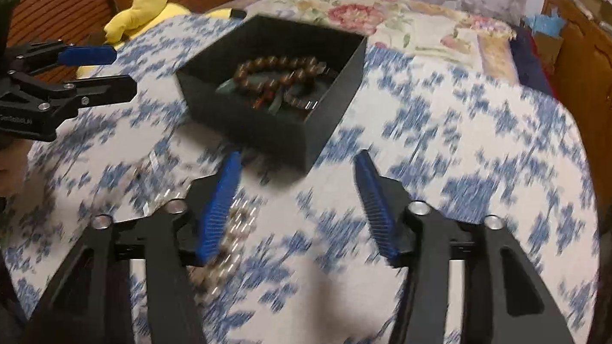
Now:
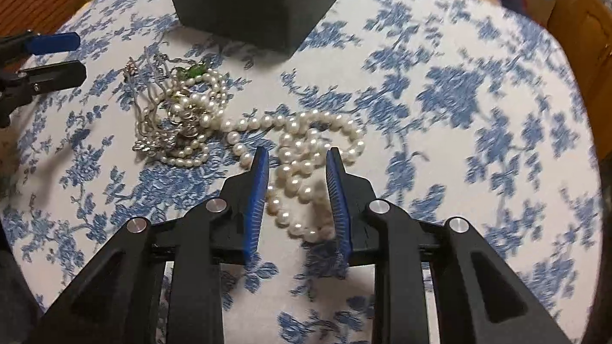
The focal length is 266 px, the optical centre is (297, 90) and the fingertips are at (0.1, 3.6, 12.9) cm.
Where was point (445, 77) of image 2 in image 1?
[460, 189]
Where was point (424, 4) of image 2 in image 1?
[443, 97]
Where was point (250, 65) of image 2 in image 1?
[266, 181]
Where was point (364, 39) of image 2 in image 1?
[382, 150]
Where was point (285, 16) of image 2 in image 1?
[303, 146]
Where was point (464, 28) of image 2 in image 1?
[482, 122]
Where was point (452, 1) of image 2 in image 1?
[471, 88]
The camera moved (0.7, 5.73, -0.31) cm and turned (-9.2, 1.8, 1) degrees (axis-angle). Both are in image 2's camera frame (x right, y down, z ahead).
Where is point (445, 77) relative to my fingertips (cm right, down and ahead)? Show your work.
Same point in image 1: (460, 189)
Lens distortion: too large to triangulate
Depth ≈ 18.3 cm
Right of the camera ≈ 11.5 cm
Down from the camera ≈ -1.0 cm
From the fingertips = (right, down, depth) - fingertips = (11.5, -1.0, 18.3) - (0.1, 3.6, 12.9) = (11.4, -4.6, 5.4) cm
Would closing now pinch that exact spot? no
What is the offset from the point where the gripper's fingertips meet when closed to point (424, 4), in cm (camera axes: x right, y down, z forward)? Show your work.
Same point in image 1: (443, 97)
Lens distortion: too large to triangulate
Depth ≈ 25.3 cm
Right of the camera ≈ 13.7 cm
Down from the camera ≈ -9.3 cm
From the fingertips = (right, down, depth) - fingertips = (13.7, -9.3, 25.3) - (0.1, 3.6, 12.9) = (13.6, -12.9, 12.4) cm
Would closing now pinch that exact spot? no
